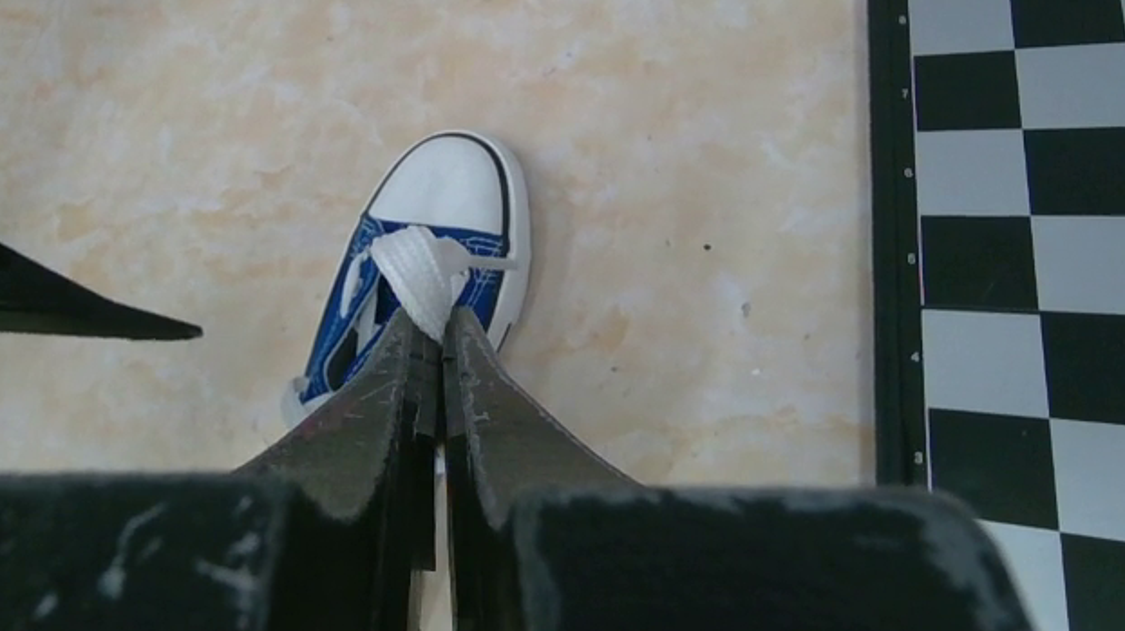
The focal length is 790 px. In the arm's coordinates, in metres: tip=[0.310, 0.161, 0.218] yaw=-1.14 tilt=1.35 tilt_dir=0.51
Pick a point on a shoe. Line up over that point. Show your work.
Shoe: pixel (456, 190)
Spot straight below the gripper: (438, 322)
Offset right in the image ≈ -0.055 m, ignoring height (the point only appears right of the landing spot because of the viewpoint)
Offset up in the image ≈ 0.119 m
Image right, in the arm's axes = (cos(yaw), sin(yaw)) = (cos(-1.14), sin(-1.14)) = (0.418, -0.909)
Image up, in the arm's axes = (-sin(yaw), cos(yaw)) = (0.909, 0.418)
Move = offset right * image right + offset up * image up = -0.055 * (0.418, -0.909) + 0.119 * (0.909, 0.418) = (0.085, 0.100) m
New position = tip + move = (0.310, 0.161) + (0.085, 0.100) = (0.395, 0.261) m
Distance to move = sqrt(0.085^2 + 0.100^2) = 0.131 m
Already lined up (within 0.02 m)? 0.131 >= 0.02, so no
